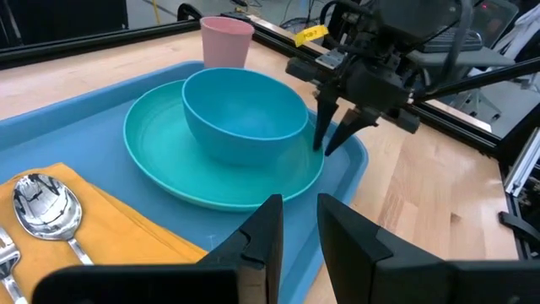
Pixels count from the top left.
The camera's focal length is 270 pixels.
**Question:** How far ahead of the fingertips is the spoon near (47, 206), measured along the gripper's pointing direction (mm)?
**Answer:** 116 mm.

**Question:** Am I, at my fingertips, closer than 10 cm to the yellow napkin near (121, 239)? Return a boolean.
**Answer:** False

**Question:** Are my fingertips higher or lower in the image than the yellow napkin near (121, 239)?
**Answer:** Higher.

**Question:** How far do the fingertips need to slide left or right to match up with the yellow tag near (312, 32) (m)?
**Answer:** Right: 0.041 m.

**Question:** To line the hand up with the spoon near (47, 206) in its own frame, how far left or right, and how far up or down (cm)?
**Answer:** Left: 21.3 cm / down: 7.1 cm.

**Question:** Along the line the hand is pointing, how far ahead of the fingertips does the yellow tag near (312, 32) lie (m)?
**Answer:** 0.289 m.

